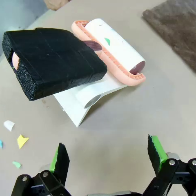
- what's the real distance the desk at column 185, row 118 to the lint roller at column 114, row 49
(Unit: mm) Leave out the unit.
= 164
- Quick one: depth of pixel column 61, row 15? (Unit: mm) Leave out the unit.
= 293
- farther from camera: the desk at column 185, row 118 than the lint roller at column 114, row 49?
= Yes.
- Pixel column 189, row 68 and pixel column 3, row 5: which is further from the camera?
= pixel column 3, row 5
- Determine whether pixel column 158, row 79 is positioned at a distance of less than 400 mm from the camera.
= Yes.
